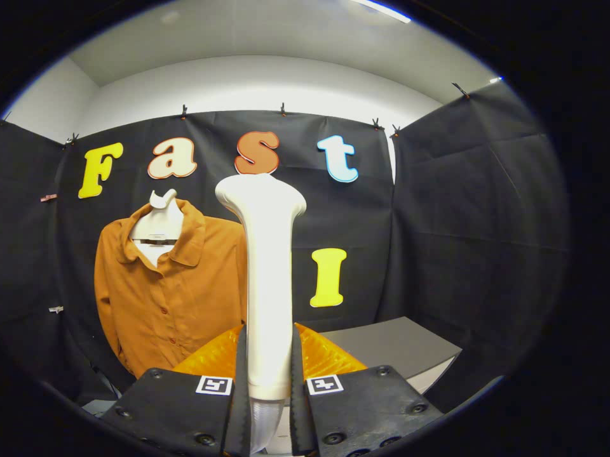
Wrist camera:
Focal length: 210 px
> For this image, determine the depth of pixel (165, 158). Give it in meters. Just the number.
0.730
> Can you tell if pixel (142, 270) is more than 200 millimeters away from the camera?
Yes.
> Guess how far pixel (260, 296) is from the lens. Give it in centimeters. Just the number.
11.6
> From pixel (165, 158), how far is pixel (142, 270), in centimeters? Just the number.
66.1
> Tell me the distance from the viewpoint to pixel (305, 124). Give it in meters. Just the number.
0.919
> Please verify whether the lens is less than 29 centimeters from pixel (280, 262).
Yes.
